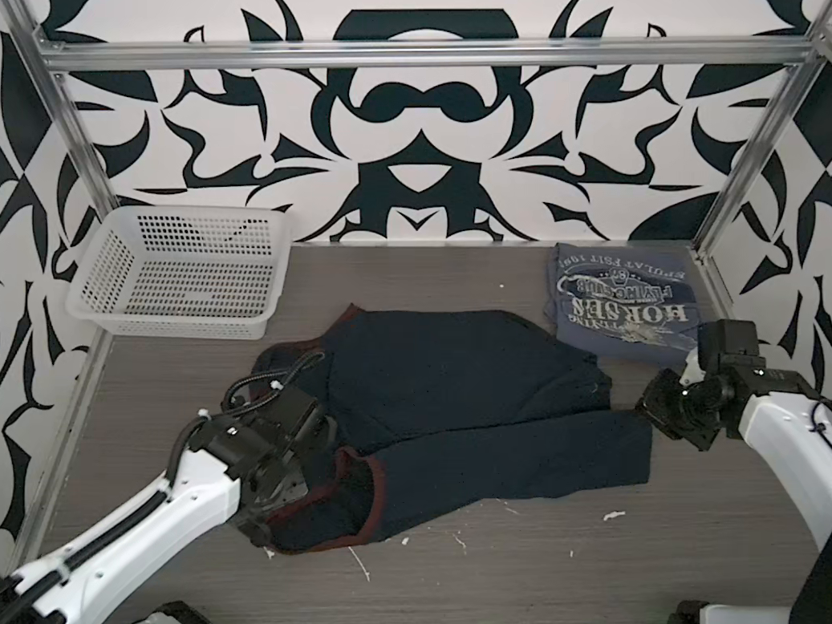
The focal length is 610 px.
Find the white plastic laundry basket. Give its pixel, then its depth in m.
(164, 269), 1.188 m
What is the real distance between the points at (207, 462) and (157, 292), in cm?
67.5
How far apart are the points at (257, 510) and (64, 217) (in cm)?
66.8
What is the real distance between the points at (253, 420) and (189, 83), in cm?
63.3
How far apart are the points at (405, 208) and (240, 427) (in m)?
0.727
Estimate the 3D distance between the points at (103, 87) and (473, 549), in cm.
94.1
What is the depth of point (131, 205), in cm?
118.6
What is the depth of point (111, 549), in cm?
46.5
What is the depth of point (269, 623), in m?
0.796
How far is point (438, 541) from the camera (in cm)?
86.5
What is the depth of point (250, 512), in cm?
72.5
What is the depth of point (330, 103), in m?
1.039
